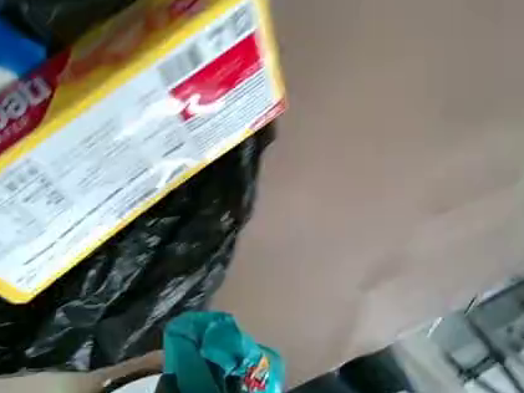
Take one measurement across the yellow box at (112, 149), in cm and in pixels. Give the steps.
Real size: about 9.9 cm
Edges: (49, 59), (152, 206)
Size in pixels = sqrt((152 - 49)^2 + (206 - 59)^2) = 179 px
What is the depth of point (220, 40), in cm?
23.0
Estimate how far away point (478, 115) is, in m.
0.545
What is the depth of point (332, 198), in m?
0.518
